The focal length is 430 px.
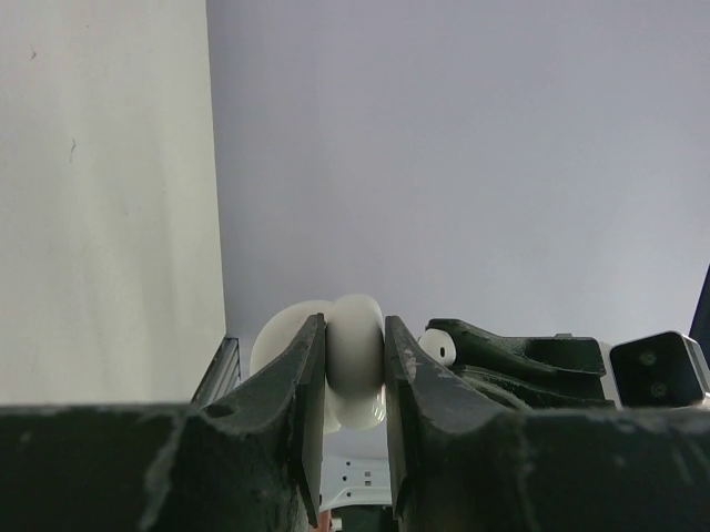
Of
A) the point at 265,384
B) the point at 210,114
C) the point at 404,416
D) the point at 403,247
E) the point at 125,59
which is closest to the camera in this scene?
the point at 404,416

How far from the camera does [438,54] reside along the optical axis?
66.7 cm

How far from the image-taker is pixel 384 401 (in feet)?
0.261

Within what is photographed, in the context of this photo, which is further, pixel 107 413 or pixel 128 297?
pixel 128 297

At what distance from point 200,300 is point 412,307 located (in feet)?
1.206

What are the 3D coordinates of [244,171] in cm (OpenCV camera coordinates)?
(-19.0, -15.2, 69.9)

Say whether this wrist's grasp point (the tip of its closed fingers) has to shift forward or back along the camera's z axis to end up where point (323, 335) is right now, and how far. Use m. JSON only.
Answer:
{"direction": "back", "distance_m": 0.027}

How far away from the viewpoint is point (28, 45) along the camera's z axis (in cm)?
24.0

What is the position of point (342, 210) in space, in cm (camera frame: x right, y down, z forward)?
(-3.3, -9.2, 72.6)

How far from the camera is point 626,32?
673mm

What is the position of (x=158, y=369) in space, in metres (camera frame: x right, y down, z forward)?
(-0.205, 0.105, 0.432)

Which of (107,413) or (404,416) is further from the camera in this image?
(404,416)

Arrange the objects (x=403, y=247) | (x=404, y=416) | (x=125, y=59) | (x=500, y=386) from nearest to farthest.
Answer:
1. (x=404, y=416)
2. (x=500, y=386)
3. (x=125, y=59)
4. (x=403, y=247)

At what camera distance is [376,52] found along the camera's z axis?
0.662 metres

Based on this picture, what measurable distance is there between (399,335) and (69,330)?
26.2 cm

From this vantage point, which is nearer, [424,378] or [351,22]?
[424,378]

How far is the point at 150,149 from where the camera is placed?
1.337ft

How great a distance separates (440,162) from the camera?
0.712 metres

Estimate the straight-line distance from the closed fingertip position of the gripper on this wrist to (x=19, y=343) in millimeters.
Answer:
207

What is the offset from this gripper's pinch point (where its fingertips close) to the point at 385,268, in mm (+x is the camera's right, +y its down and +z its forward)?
(43, -13, 607)

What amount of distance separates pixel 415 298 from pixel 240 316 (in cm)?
31.4

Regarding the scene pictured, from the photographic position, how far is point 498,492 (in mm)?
31

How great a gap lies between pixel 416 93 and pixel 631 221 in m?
0.442

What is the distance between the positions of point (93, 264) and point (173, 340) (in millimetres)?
185

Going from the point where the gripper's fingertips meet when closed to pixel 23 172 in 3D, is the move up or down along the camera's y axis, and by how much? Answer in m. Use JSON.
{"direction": "up", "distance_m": 0.071}

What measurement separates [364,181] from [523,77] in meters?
0.301

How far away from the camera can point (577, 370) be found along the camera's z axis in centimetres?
22.2
